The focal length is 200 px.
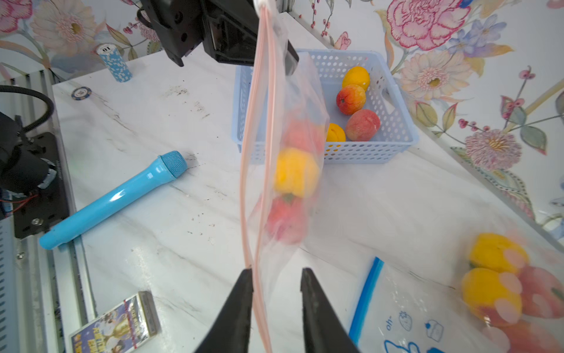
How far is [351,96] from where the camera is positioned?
0.441m

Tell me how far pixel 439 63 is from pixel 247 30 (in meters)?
0.504

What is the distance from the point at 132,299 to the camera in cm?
28.2

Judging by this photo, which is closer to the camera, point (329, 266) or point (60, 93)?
point (329, 266)

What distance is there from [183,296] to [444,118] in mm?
649

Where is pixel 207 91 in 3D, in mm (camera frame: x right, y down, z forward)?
(-169, -180, 495)

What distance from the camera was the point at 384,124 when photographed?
0.444 metres

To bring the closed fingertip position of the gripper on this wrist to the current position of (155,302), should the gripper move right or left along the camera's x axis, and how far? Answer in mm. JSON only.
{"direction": "left", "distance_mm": 180}

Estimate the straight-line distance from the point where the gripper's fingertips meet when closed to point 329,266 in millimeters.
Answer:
270

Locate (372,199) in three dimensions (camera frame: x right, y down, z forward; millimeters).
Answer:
(190, 55, 387)

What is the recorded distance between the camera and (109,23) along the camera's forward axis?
509mm

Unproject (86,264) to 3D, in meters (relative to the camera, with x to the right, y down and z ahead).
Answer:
(-0.302, 0.142, 0.315)

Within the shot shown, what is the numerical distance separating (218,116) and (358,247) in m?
0.388

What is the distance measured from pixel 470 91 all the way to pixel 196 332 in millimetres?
661

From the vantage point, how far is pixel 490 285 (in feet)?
0.907

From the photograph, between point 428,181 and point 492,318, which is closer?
point 492,318

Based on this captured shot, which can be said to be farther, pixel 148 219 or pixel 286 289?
pixel 148 219

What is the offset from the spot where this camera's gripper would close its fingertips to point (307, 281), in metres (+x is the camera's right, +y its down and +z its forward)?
(0.013, -0.007, -0.012)

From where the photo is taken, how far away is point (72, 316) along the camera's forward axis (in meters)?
0.284

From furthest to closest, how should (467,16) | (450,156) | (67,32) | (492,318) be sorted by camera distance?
1. (67,32)
2. (450,156)
3. (467,16)
4. (492,318)

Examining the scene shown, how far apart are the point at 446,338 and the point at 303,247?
0.779ft

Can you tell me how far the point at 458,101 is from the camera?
44.3cm

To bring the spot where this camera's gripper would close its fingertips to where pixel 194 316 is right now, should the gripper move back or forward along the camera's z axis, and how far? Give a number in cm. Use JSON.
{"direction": "forward", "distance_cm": 19.5}

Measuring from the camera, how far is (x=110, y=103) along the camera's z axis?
463 millimetres

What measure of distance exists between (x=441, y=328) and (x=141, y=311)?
0.440m

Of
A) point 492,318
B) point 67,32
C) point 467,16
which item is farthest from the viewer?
point 67,32

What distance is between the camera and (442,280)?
0.328 meters
